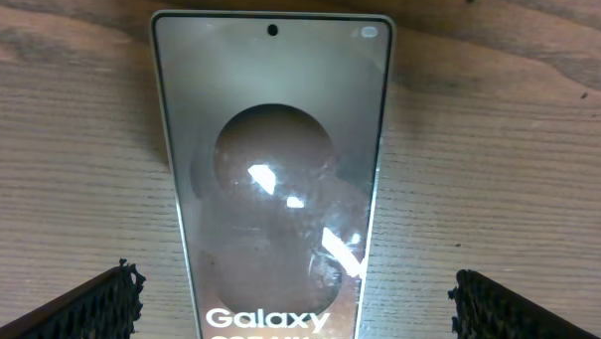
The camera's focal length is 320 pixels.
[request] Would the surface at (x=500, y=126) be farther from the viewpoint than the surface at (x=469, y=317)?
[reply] Yes
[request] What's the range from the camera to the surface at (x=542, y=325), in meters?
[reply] 0.062 meters
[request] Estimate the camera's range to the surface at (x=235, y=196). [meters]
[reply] 0.124 meters
